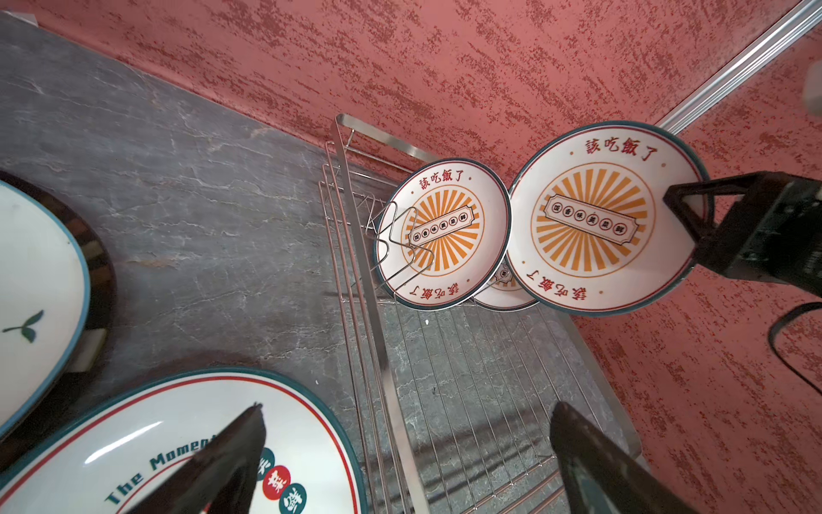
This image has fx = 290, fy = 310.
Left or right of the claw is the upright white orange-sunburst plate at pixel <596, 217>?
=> right
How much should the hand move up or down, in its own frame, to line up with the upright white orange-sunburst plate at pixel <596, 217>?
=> down: 2.2 cm
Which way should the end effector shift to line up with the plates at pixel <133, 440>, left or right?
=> left
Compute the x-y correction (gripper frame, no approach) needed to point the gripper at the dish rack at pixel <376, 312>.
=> left: 2.1 cm, down: 4.2 cm
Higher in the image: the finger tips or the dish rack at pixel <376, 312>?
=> the dish rack at pixel <376, 312>
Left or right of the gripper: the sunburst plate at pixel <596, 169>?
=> right
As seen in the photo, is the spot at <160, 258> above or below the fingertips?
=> above
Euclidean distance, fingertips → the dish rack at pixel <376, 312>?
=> 12.0 cm
